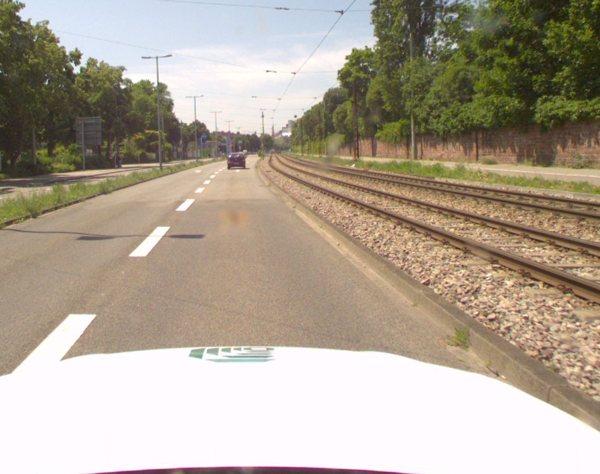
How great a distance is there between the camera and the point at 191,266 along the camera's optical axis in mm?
7164

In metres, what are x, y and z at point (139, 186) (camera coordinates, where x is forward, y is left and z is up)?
(24.81, 7.97, 2.38)

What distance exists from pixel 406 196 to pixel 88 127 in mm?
46536

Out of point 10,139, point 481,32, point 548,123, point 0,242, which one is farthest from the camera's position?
point 10,139

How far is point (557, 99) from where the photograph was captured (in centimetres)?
2420

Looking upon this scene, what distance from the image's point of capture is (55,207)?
13.5 m

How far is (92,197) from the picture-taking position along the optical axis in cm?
1763

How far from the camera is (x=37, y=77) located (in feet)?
108

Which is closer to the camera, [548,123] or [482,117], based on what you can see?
[548,123]

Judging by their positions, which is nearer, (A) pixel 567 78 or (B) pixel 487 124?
(A) pixel 567 78

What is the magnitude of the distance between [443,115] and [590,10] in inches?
609

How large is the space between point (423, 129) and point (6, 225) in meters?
35.7

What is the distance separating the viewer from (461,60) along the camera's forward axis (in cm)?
3891

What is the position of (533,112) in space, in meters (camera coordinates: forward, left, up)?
(25.41, -10.55, 5.80)

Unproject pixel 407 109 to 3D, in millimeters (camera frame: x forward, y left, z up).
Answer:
(42583, -8359, 10207)

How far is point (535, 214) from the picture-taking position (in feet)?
35.9

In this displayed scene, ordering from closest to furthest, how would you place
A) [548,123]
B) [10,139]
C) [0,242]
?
[0,242] < [548,123] < [10,139]

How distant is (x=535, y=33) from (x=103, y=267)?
974 inches

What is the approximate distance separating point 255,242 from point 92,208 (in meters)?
8.10

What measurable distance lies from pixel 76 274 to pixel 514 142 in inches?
1050

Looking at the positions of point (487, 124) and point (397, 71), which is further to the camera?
point (397, 71)

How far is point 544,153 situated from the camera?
85.1ft

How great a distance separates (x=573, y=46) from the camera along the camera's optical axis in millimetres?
21724
